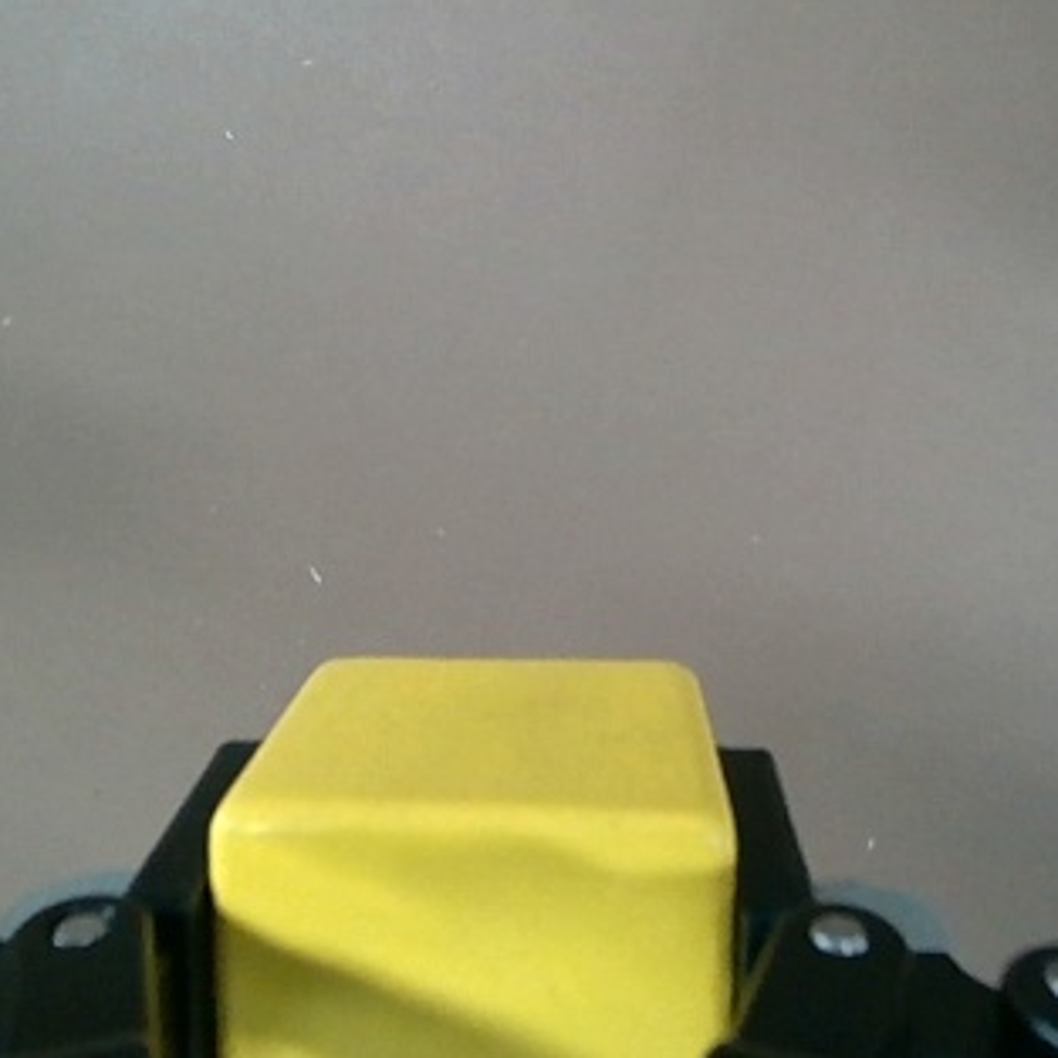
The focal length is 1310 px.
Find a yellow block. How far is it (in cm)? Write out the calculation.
Pixel: (471, 853)
Opposite edges: (218, 904), (731, 904)
Size in pixels = 731 - 218 = 513 px
True size: about 4.9 cm
Distance from the camera = focal length * true size / size in pixels = 1310 * 4.9 / 513 = 12.5 cm
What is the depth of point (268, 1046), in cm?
12.6
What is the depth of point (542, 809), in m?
0.13
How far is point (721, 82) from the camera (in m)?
0.41
